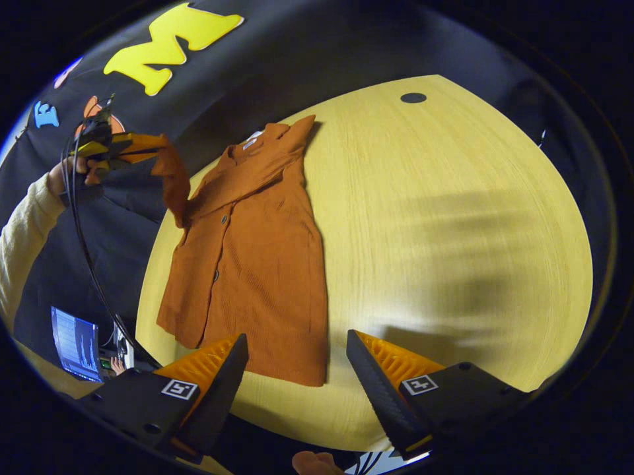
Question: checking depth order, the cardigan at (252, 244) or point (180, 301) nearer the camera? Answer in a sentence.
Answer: Comparing how far the cardigan at (252, 244) and point (180, 301) are from the camera, the nearer is the cardigan at (252, 244).

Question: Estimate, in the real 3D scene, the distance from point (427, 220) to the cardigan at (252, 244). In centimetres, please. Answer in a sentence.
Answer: Taking depth into account, point (427, 220) and the cardigan at (252, 244) are 25.3 cm apart.

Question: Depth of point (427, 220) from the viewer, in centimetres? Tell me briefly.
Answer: In camera coordinates, point (427, 220) has a depth of 20.6 cm.

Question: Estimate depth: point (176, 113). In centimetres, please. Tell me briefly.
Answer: Looking through the camera, point (176, 113) is about 38.2 cm away.

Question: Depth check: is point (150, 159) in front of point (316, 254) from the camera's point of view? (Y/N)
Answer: N

